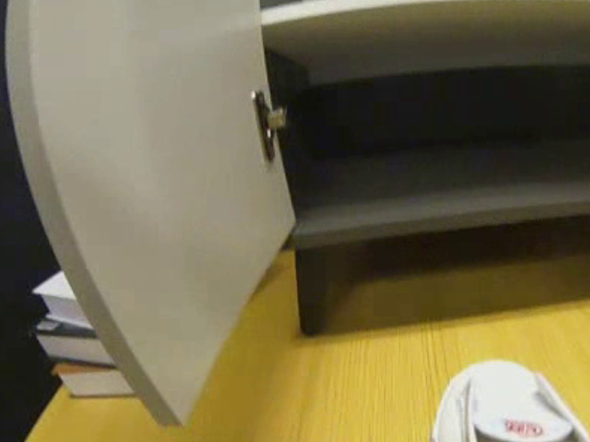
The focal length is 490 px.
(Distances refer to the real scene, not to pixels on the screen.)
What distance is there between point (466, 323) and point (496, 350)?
0.05m

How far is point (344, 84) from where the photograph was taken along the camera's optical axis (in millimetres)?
642

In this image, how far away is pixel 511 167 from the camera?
1.468 feet

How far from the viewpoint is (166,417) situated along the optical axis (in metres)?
0.21

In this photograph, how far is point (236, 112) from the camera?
33.0 centimetres

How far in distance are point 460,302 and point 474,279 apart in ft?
0.15

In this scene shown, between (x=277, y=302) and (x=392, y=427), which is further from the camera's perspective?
(x=277, y=302)

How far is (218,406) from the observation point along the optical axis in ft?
1.32

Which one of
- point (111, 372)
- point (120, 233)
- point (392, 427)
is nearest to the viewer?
point (120, 233)

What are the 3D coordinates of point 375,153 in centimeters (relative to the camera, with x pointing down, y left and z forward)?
(-9.8, -9.9, 60.4)

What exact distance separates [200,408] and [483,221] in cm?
31.4

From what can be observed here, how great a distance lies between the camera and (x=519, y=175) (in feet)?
1.38

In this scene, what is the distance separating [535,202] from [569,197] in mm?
31

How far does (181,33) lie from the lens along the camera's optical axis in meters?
0.25

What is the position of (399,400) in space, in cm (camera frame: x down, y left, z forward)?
(15.9, -7.4, 34.4)

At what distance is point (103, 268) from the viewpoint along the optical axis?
0.18 m

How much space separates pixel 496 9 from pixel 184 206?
0.31 m

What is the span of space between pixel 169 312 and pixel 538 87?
0.58 m

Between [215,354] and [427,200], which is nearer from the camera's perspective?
[215,354]

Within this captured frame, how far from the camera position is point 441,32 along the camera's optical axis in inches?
17.65

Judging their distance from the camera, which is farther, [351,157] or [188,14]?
[351,157]

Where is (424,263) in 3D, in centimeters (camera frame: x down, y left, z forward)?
(5.7, -15.3, 54.5)

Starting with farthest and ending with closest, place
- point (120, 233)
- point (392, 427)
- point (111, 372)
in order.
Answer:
point (111, 372) → point (392, 427) → point (120, 233)
